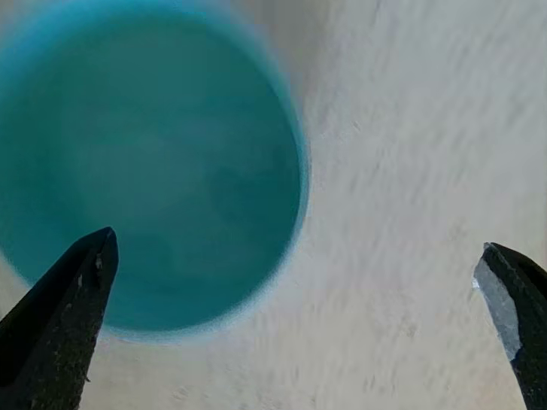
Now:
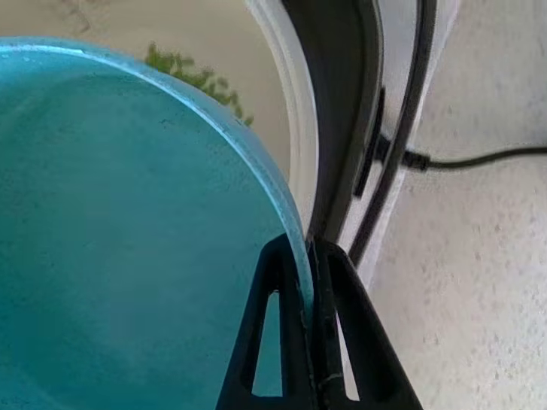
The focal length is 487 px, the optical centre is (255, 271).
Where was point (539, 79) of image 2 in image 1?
out of view
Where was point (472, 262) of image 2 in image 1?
out of view
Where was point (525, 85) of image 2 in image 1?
out of view
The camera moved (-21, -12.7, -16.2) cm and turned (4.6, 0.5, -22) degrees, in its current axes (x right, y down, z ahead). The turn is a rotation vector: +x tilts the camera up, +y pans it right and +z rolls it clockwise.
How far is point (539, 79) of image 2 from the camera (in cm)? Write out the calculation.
Match in image 1: out of view, so can't triangulate
Depth: about 32.3 cm
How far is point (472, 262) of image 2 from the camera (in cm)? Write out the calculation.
Match in image 1: out of view, so can't triangulate
Depth: about 35.2 cm
